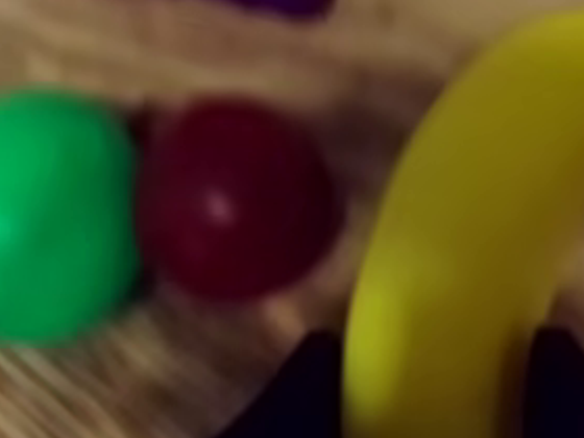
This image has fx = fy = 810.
Say which is nearer to the lens: point (x=263, y=197) or point (x=55, y=61).
point (x=263, y=197)
Say which is nearer to the lens: point (x=142, y=113) or point (x=128, y=278).
point (x=128, y=278)
Say which is nearer to the lens: point (x=155, y=426) or point (x=19, y=186).
point (x=19, y=186)
